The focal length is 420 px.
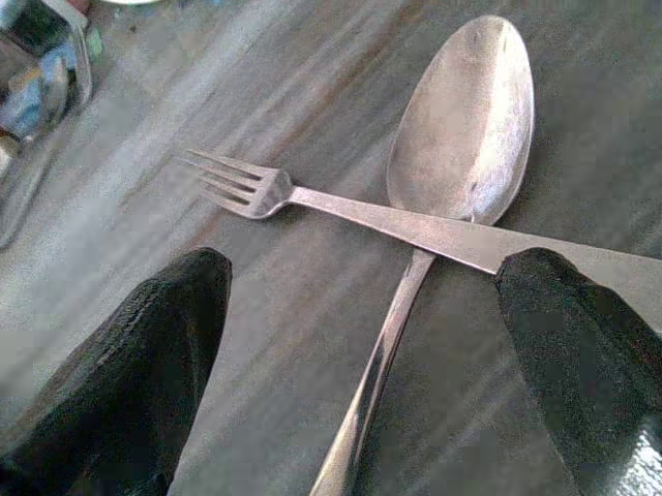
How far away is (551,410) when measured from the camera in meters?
0.07

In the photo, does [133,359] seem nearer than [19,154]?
Yes

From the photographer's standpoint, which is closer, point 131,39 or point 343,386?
point 343,386

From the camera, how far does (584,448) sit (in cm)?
6.6

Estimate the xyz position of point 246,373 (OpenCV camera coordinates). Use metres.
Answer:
(-0.025, 0.044, 0.134)

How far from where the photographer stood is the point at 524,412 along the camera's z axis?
3.54 inches

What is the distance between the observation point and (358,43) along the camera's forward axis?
0.591ft

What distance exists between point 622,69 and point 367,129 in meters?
0.08

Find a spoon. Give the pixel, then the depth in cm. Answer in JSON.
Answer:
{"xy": [454, 124], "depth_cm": 12.4}

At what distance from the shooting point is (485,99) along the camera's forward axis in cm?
11.9

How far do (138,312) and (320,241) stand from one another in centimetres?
8.1

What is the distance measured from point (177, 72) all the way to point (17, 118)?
219 millimetres

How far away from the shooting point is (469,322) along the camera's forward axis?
105 mm

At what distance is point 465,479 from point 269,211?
4.32 inches

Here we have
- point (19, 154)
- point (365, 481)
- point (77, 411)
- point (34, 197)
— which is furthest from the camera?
point (19, 154)

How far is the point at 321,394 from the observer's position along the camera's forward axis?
0.12 meters

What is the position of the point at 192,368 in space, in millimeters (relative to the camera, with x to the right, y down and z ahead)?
(-25, 25, 77)

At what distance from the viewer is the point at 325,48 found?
0.629 feet

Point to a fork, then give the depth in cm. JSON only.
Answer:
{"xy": [341, 202], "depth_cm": 14.2}
